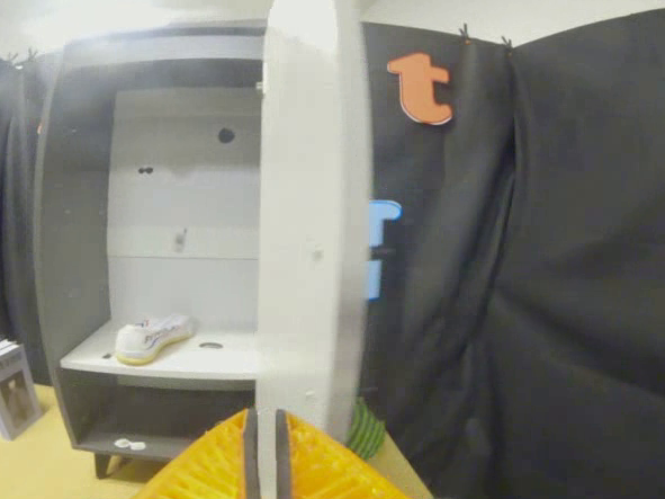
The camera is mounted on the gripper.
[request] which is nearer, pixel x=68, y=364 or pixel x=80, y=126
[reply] Pixel x=68, y=364 is nearer.
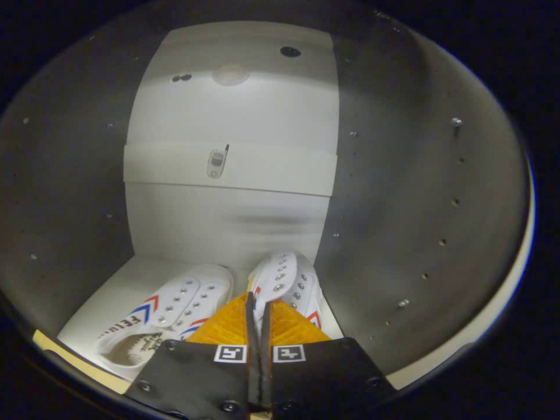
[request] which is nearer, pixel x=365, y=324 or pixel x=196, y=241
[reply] Pixel x=365, y=324 is nearer.
